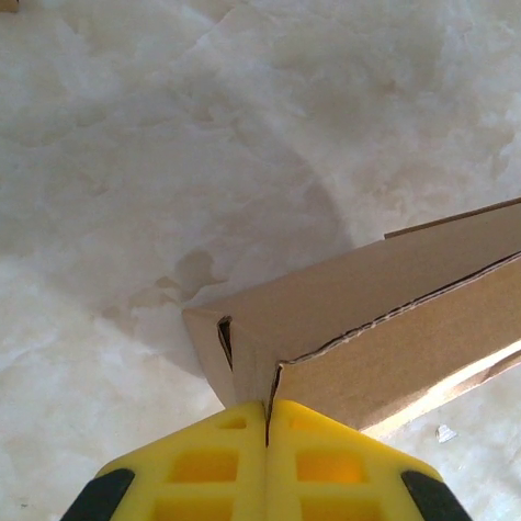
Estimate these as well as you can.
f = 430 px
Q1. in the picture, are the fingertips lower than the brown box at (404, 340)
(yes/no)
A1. Yes

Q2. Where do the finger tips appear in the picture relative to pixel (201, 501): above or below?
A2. Above

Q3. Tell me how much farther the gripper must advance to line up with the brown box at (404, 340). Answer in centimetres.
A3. 3.9cm

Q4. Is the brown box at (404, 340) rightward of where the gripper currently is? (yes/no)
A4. Yes

